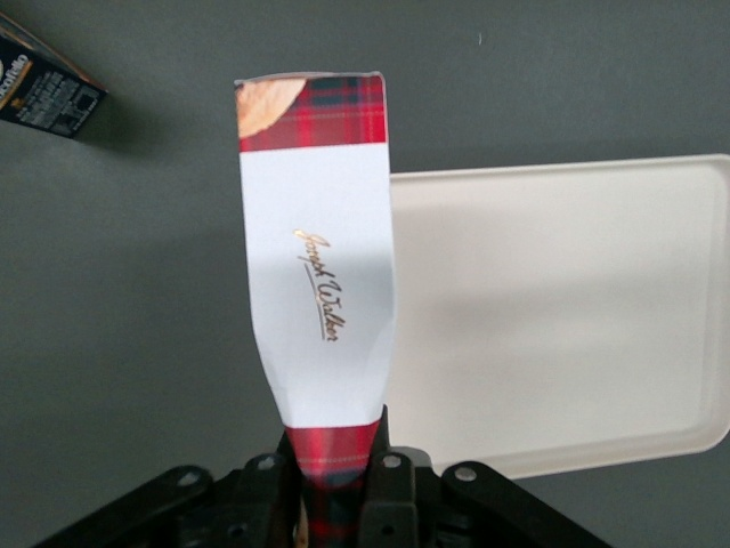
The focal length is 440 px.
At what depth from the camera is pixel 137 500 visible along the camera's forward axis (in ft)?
0.333

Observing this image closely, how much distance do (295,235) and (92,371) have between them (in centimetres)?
30.2

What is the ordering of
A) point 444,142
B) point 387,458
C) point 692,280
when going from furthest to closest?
point 692,280, point 444,142, point 387,458

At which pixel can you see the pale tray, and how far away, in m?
(559,321), 0.372 m

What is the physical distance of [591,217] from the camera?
0.361 meters

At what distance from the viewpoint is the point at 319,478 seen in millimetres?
116

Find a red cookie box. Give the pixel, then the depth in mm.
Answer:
(322, 287), 111 mm

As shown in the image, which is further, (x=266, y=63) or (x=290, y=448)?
(x=266, y=63)

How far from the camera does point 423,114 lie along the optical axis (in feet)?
1.092

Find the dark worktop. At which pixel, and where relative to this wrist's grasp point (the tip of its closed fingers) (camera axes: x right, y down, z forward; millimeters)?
(126, 308), offset (-167, -31, 163)

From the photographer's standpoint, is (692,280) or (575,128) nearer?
(575,128)

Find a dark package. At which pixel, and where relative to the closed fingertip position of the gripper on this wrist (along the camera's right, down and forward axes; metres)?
(43, 86), offset (-0.168, -0.160, 0.082)

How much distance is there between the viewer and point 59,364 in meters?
0.326

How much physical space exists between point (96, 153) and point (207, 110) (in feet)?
0.270

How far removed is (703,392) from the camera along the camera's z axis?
1.323 ft

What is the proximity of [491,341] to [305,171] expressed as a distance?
294 mm

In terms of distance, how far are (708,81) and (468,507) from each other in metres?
0.422

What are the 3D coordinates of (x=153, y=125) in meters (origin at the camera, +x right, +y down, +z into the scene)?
(-0.151, -0.109, 0.309)

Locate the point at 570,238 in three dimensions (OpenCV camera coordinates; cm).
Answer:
(16.6, -3.4, 36.2)

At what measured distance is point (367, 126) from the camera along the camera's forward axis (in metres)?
0.107

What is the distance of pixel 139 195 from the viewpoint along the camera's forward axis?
31.5cm
